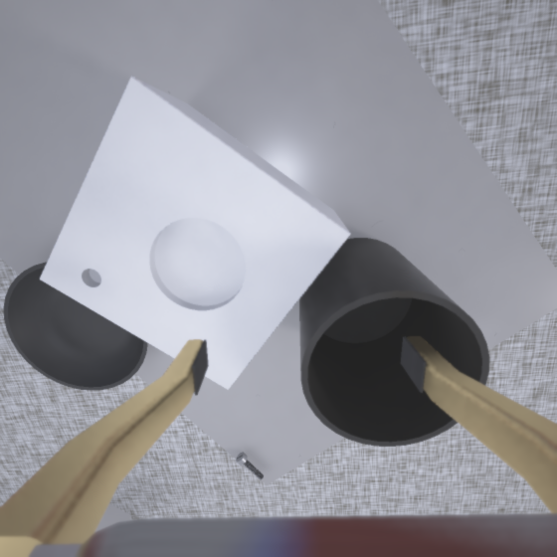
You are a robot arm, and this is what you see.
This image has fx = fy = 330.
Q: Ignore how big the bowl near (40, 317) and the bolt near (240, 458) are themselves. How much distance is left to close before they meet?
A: 0.12 m
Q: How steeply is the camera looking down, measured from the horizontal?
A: 70°
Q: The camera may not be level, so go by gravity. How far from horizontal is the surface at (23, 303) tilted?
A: 46°
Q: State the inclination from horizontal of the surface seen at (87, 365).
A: 37°
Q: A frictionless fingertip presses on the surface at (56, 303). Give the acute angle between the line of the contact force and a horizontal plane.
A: 86°
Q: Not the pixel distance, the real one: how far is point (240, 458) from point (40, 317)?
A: 0.19 m
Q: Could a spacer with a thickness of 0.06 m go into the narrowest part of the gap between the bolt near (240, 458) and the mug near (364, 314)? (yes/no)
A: yes
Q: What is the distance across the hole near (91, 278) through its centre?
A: 0.01 m
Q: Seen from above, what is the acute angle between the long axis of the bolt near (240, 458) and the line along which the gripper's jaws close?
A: 52°
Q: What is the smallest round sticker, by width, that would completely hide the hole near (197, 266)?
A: 0.05 m
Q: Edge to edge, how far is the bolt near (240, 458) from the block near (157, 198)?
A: 0.12 m
